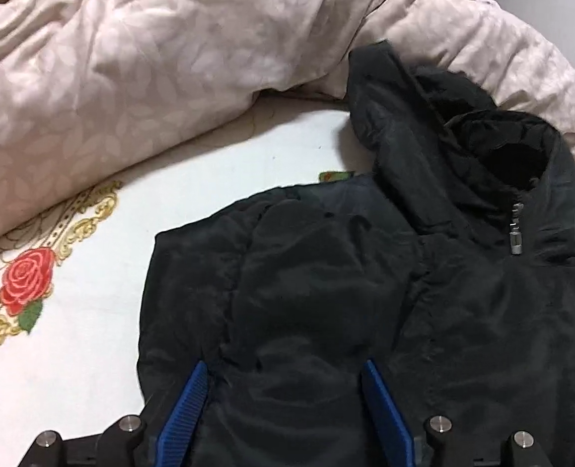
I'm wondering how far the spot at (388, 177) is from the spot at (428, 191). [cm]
About 3.0 centimeters
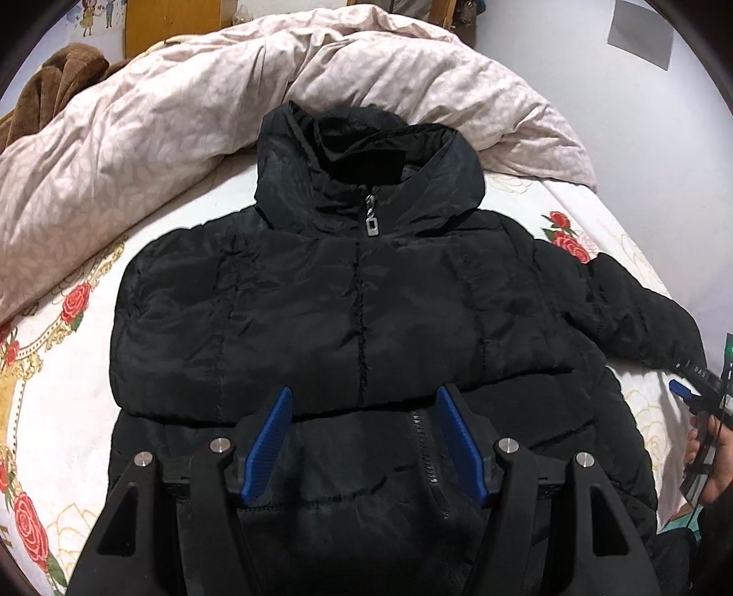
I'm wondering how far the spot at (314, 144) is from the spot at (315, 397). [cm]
About 32.9 centimeters
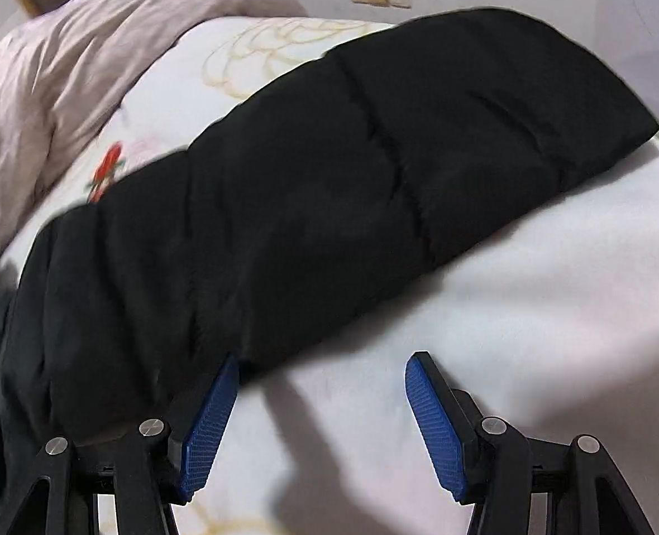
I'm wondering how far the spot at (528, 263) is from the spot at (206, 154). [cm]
About 15.4 centimeters
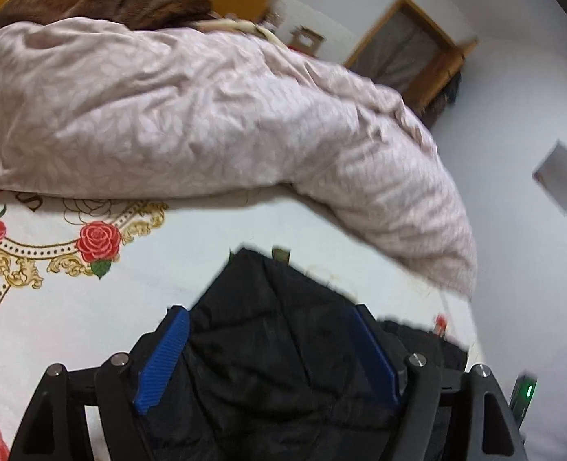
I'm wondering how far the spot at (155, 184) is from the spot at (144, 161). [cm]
About 4.8 centimeters
